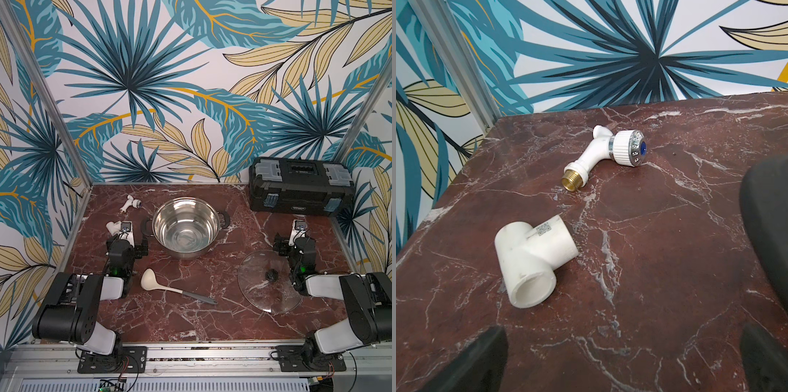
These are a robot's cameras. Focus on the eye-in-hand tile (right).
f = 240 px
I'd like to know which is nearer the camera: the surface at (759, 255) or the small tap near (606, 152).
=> The surface at (759, 255).
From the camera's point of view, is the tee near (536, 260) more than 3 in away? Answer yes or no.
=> Yes.
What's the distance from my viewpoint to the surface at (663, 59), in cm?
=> Roughly 37.3 cm.
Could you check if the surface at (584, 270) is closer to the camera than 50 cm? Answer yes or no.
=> Yes.
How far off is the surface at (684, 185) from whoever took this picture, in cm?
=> Roughly 25.3 cm.
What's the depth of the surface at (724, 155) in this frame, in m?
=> Roughly 0.270 m.
